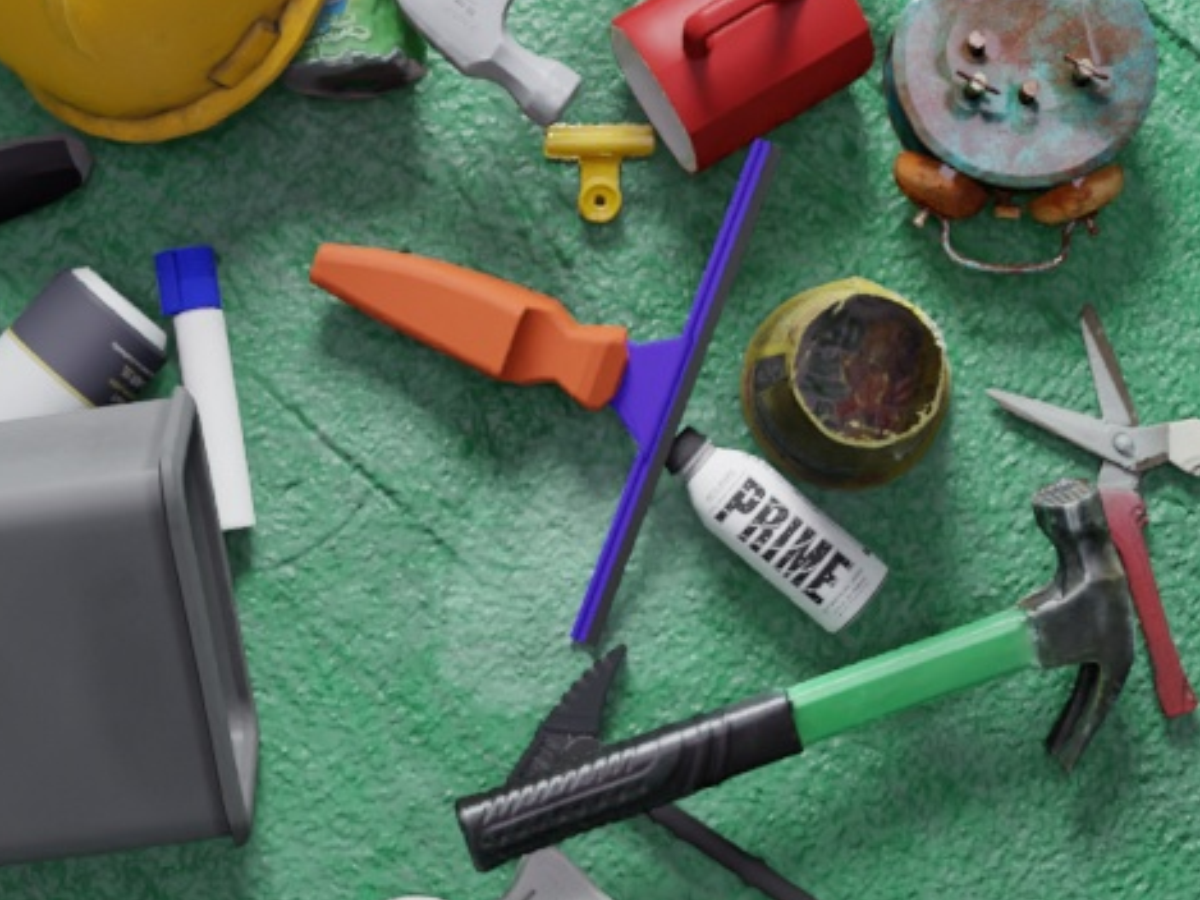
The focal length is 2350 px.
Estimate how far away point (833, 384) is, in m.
1.012
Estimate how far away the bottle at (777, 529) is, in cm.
109.0
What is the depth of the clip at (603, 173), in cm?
112.0
